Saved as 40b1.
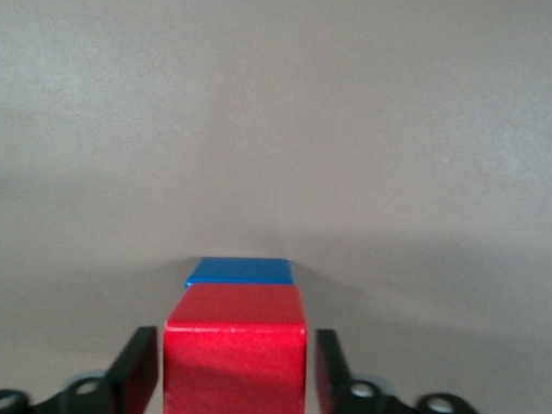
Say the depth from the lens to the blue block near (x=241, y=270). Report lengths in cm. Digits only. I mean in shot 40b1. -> 20.9
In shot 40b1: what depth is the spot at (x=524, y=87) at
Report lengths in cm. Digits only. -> 23.0
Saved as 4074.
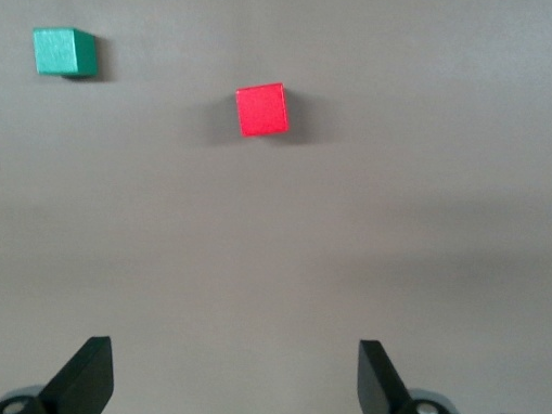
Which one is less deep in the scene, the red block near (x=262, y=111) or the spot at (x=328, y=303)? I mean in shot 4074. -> red block near (x=262, y=111)
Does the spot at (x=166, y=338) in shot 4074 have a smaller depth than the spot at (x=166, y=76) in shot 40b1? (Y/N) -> N
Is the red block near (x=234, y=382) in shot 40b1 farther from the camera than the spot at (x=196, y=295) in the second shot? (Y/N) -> N
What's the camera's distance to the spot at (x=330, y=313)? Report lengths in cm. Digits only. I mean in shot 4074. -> 57.7
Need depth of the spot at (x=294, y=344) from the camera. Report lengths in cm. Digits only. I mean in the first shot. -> 13.7
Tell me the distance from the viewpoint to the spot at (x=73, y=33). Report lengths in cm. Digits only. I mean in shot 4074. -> 46.0
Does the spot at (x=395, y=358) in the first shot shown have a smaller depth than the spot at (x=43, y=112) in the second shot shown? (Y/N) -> Y
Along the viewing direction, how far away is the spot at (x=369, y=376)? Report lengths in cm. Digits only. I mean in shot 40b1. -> 24.3
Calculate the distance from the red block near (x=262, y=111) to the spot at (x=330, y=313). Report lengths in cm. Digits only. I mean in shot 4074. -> 29.0
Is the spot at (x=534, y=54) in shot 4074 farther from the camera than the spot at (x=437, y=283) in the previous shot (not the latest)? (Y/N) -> Y
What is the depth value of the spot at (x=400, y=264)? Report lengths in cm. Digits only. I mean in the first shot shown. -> 23.7
